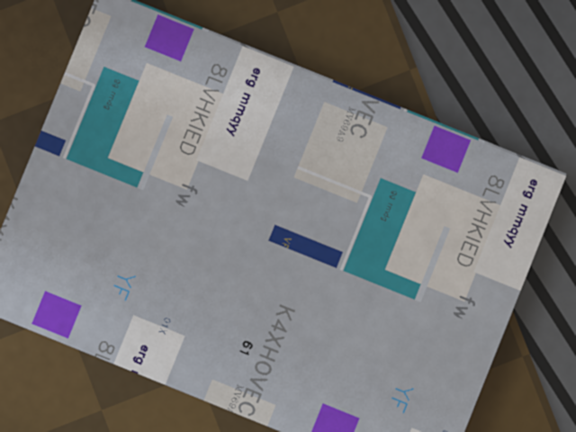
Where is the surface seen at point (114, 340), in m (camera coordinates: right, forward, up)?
(-0.063, 0.469, -0.046)

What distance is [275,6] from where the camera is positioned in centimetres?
49.8

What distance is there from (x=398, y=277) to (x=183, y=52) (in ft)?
0.374

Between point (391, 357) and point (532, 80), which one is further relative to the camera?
point (532, 80)

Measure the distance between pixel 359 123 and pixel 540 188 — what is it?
7.0 cm

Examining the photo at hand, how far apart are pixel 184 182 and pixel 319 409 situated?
0.097 metres

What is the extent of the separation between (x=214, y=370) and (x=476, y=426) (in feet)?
0.346

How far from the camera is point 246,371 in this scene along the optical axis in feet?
1.537

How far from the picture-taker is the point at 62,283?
0.469 meters

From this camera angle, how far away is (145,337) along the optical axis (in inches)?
18.46

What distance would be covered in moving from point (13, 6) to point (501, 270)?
0.698 feet

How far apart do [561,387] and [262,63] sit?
17.0 centimetres

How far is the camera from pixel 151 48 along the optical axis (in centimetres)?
47.2

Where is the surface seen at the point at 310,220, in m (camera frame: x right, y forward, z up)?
(0.008, 0.470, -0.002)

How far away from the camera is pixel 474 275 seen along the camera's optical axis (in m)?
0.469

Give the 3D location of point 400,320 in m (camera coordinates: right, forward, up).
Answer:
(0.041, 0.469, -0.038)

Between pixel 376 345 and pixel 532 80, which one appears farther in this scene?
pixel 532 80

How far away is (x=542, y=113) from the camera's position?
0.499m

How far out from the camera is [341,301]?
18.47 inches

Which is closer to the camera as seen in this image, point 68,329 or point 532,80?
point 68,329

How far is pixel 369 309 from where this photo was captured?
0.469 metres
